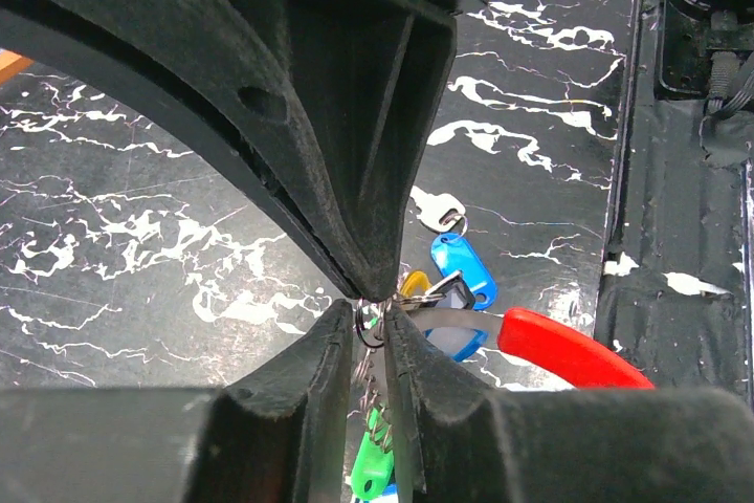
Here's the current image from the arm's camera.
Input: Should the gripper translate right or left in the image frame to increase separation from the blue-tagged key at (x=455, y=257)?
Output: Left
Input: To put the red segment at the blue-tagged key, which way in the frame must it move? Answer with up or down.
Output: Up
Input: The gripper should back off from the red segment; which way should it move sideways?
Output: Left
